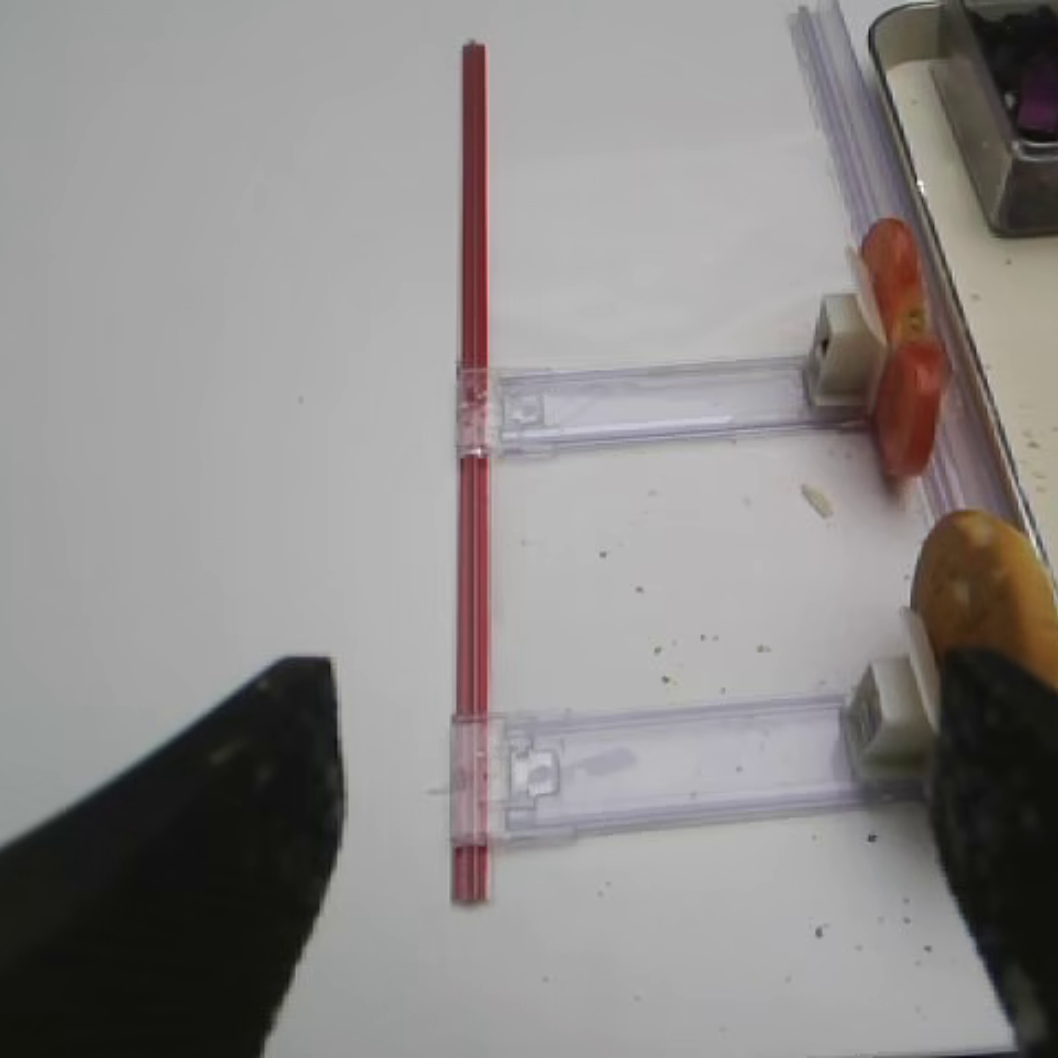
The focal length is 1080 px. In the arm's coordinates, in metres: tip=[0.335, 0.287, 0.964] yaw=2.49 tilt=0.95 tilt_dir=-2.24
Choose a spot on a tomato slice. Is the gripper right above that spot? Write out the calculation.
Tomato slice: at (918, 369)
Spot straight below the gripper: (615, 1000)
Error right in the picture ≈ 0.097 m
Error up in the picture ≈ 0.176 m
Picture right, in the arm's axes = (cos(yaw), sin(yaw)) = (cos(2.49), sin(2.49)) = (-0.795, 0.606)
Picture up, in the arm's axes = (-sin(yaw), cos(yaw)) = (-0.606, -0.795)
Move = error right × picture right + error up × picture up = 0.097 × (-0.795, 0.606) + 0.176 × (-0.606, -0.795) = (-0.184, -0.081) m
New position = tip + move = (0.335, 0.287) + (-0.184, -0.081) = (0.151, 0.206) m
Distance to move = √((-0.184)² + (-0.081)²) = 0.201 m
Lined up (within 0.02 m)? 0.201 ≥ 0.02, so no
